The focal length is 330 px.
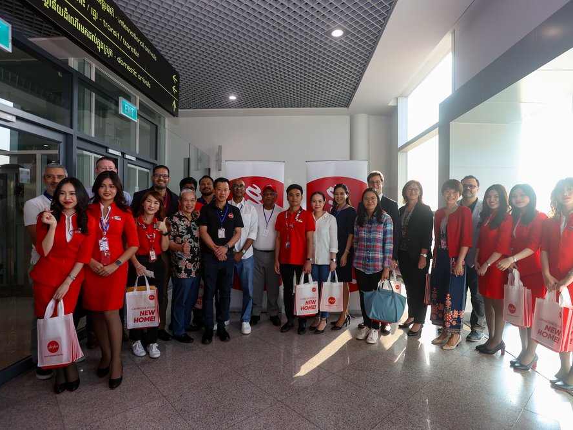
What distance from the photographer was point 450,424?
6.55 ft

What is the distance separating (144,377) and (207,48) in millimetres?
4017

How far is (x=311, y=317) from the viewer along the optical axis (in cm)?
397

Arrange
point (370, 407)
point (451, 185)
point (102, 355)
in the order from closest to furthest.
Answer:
1. point (370, 407)
2. point (102, 355)
3. point (451, 185)

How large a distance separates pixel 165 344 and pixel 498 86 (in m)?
4.09

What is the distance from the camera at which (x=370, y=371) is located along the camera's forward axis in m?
2.66

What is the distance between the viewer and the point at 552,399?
89.5 inches

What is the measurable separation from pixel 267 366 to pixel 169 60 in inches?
175

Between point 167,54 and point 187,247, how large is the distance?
10.3 ft

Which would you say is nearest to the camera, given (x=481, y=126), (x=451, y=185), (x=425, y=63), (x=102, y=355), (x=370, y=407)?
(x=370, y=407)

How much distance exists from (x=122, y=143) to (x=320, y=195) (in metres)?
2.73

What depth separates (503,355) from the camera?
119 inches

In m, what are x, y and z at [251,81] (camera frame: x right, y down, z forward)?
(-0.60, -2.28, 5.62)

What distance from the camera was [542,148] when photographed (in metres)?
4.10

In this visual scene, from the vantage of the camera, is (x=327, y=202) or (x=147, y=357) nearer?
(x=147, y=357)

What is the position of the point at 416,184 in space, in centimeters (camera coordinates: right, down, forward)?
(137, -32, 345)

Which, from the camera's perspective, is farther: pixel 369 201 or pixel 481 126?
pixel 481 126

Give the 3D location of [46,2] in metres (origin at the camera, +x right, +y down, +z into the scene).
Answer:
(-1.35, -1.20, 1.85)

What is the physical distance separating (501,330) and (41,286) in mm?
3773

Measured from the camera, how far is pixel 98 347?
10.1 feet

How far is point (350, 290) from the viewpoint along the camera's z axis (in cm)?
414

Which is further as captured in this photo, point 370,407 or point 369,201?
point 369,201

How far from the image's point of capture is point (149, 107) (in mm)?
6330
